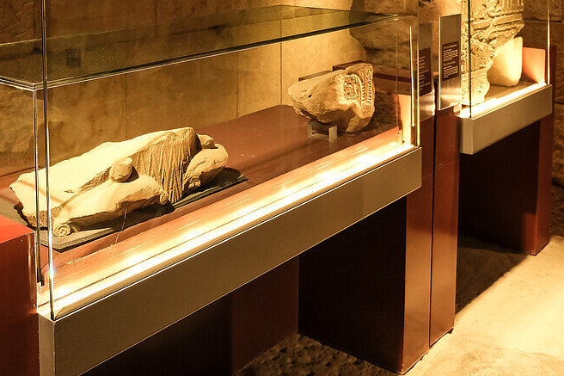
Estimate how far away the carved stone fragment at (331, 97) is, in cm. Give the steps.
Endpoints: (288, 95), (374, 95)
Actual span ≈ 28.6 cm
Span in the image = 374 - 288 = 86 px
Focal length ≈ 840 px
Distance from the camera = focal length × actual span / span in the image = 840 × 28.6 / 86 = 279.3 cm
